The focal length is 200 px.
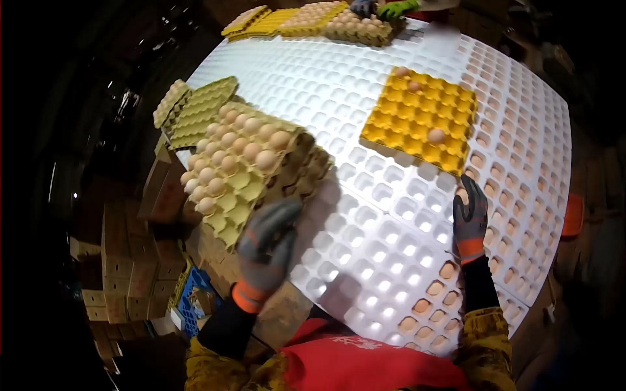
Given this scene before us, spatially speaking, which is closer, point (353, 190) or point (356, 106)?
point (353, 190)

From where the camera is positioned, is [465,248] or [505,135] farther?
[505,135]

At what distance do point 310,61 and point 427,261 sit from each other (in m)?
0.862

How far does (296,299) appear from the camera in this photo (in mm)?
1486

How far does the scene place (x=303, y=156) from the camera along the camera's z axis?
0.395 meters

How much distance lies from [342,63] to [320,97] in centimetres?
20.1

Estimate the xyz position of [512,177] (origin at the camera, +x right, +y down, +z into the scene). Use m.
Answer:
(0.514, -0.065, 0.403)

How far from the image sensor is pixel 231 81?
1.937ft

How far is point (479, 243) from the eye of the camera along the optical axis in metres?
0.312

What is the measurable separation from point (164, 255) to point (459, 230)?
8.166 ft

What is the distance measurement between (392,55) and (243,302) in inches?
33.98

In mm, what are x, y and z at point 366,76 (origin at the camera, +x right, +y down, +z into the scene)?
(115, -438, 603)

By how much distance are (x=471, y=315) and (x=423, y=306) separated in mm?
165

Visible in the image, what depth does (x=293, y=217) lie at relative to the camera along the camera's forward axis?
9.30 inches

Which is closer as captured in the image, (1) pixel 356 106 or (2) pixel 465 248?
(2) pixel 465 248

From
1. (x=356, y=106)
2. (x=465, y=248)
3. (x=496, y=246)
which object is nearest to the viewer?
(x=465, y=248)

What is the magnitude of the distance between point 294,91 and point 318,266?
621mm

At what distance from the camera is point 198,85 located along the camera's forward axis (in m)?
1.039

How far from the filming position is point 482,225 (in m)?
0.304

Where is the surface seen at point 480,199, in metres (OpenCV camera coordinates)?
(0.291, -0.003, 0.319)

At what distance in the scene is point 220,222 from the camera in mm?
359

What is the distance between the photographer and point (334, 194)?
53.8cm

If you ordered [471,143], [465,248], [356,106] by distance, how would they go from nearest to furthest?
[465,248], [471,143], [356,106]
